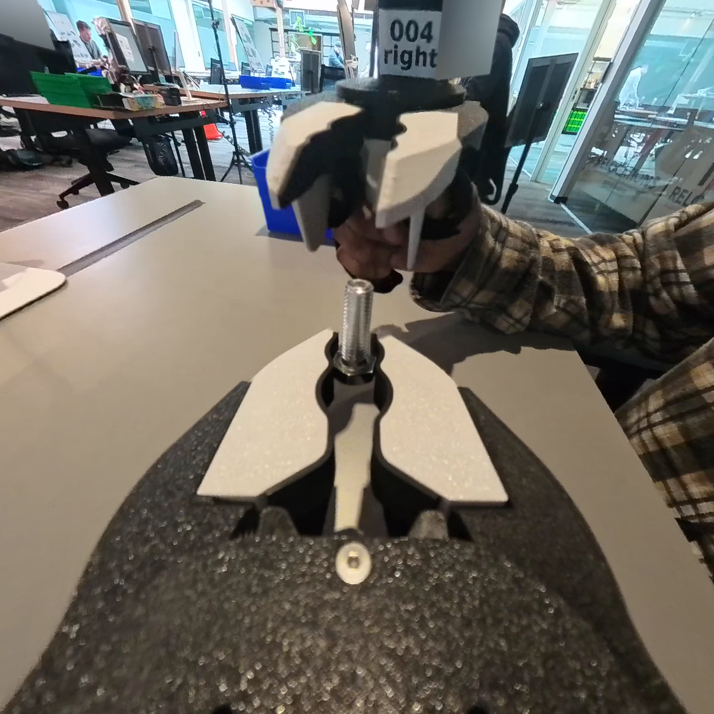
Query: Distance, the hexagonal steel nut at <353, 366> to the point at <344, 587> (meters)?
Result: 0.07
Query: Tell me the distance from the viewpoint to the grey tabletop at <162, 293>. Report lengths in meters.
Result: 0.34
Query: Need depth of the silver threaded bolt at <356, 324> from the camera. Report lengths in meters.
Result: 0.10
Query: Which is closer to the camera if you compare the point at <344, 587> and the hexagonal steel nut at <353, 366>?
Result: point at <344, 587>
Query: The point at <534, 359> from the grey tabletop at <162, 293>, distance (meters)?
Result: 0.41
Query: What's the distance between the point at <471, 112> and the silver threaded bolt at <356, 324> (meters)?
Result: 0.13
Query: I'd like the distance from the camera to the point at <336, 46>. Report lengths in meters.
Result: 4.52
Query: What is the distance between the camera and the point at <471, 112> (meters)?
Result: 0.14
